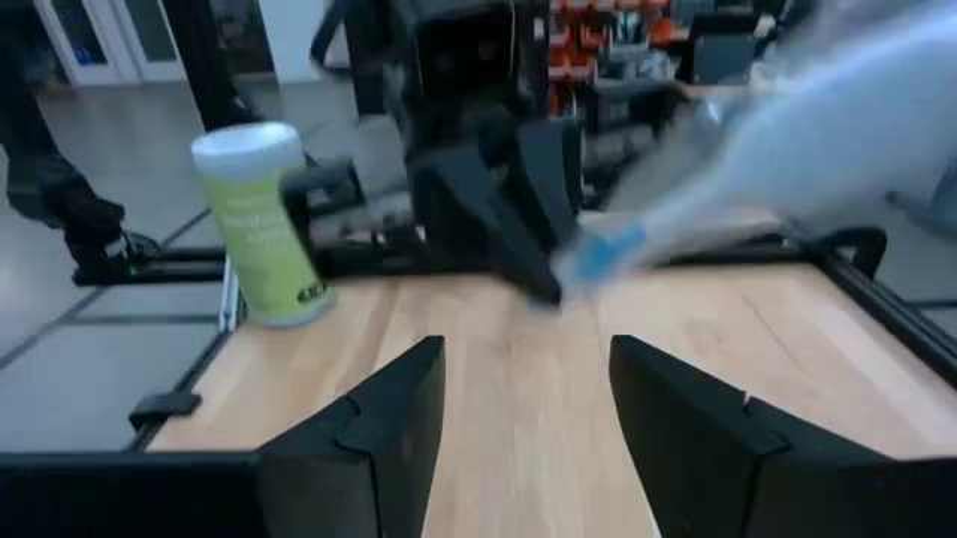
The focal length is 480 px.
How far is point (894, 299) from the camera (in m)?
0.51
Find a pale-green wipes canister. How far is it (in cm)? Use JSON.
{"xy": [247, 154], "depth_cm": 46.0}
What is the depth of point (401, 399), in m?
0.07
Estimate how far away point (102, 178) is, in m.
3.47
